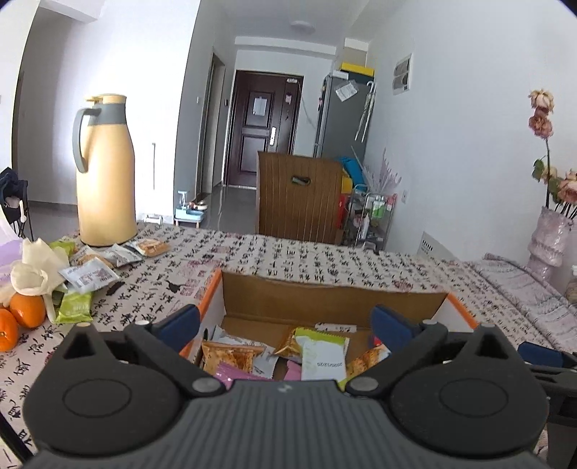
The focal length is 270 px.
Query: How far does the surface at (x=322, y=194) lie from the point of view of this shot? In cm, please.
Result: Roughly 118.6 centimetres from the viewpoint.
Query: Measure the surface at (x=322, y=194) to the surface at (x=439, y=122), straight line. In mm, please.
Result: Estimated: 989 millimetres.
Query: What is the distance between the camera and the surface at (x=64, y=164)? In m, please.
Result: Somewhere near 2.357 metres.
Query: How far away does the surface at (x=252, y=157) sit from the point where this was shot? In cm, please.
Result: That's 458.9 centimetres.
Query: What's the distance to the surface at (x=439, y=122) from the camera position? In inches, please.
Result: Its depth is about 54.5 inches.
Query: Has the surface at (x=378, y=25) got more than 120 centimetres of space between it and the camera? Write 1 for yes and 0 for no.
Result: 1
